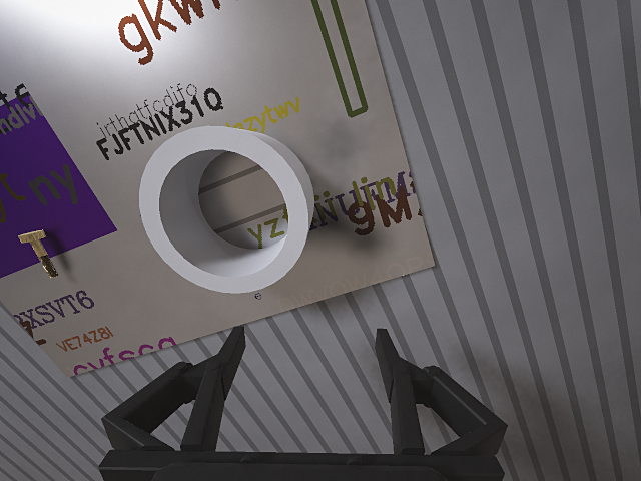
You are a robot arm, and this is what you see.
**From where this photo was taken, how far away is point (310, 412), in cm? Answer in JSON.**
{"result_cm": 27.4}

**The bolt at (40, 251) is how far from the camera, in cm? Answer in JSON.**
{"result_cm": 21.4}

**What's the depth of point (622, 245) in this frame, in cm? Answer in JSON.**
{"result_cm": 20.1}

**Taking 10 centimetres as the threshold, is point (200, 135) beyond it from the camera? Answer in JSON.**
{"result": true}

